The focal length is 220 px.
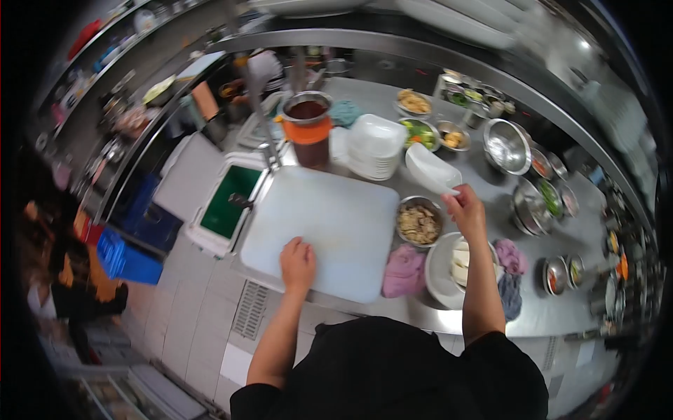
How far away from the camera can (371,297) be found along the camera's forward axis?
0.600m

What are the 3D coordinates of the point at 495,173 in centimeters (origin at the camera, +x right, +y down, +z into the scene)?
(62.5, -16.3, 72.7)

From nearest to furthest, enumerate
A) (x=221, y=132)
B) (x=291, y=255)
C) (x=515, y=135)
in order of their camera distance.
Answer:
(x=291, y=255), (x=515, y=135), (x=221, y=132)

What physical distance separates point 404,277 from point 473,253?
0.215 meters

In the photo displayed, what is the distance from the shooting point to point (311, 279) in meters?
0.505

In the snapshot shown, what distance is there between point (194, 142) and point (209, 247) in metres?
0.474

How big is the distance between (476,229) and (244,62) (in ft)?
1.891

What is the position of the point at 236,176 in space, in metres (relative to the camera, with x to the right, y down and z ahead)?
(-0.572, -0.191, 1.029)

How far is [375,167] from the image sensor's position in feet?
2.015

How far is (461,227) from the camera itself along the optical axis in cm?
37.2

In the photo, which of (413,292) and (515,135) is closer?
(413,292)

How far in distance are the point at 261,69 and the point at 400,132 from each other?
1524 millimetres

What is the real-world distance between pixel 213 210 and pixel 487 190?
4.330 ft

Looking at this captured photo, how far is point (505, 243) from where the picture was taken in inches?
23.18

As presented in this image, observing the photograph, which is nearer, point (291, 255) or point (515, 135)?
point (291, 255)

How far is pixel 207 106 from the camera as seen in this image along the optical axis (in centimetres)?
140.9

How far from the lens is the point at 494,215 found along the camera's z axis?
2.141 feet

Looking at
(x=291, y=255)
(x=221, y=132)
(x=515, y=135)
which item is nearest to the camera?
(x=291, y=255)

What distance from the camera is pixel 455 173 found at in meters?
0.463

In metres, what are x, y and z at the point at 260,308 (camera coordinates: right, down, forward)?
(-0.586, 0.665, 1.310)

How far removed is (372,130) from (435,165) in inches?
8.56

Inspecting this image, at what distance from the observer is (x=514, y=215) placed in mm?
598
